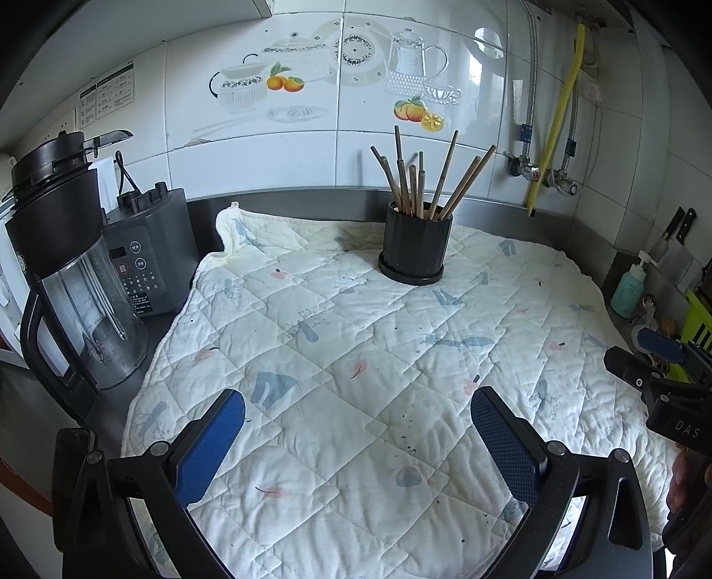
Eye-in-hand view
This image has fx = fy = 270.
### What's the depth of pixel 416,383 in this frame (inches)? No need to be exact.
~11 in

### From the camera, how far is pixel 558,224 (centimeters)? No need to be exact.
~55 cm

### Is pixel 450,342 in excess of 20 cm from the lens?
yes

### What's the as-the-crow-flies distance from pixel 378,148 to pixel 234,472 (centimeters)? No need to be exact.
~53 cm

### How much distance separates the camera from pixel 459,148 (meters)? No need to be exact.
~0.45 m

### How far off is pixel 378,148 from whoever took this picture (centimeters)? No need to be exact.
~44 cm

